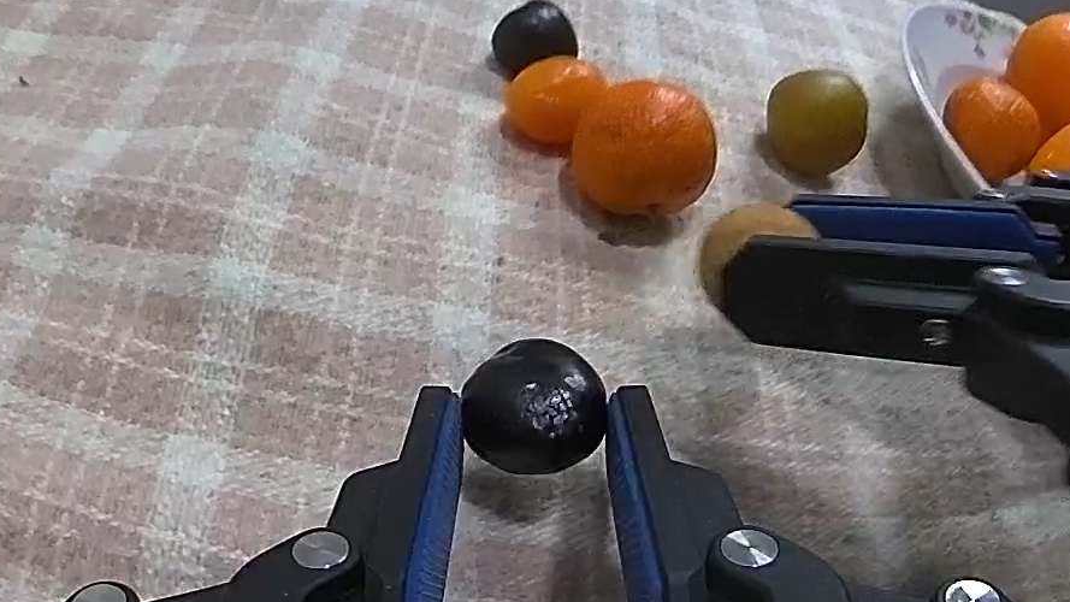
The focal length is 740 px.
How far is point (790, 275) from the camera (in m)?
0.116
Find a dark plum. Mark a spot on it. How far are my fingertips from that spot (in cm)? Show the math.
Where the fingertips would meet: at (536, 408), depth ≈ 13.1 cm
Dark plum: at (535, 407), depth ≈ 11.9 cm
Ahead = object depth − fingertip depth = 11.9 − 13.1 = -1.2 cm
Right of the fingertips ≈ 0.0 cm
Down from the fingertips ≈ -0.3 cm
Straight-line distance = √(ahead² + right² + down²) = √((-1.2)² + 0.0² + (-0.3)²) = 1.2 cm
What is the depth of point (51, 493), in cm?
10.5
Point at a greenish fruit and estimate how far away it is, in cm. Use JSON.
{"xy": [815, 123], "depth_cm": 20.8}
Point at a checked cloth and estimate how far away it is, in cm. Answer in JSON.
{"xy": [66, 200], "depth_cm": 14.8}
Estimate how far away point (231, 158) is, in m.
0.169
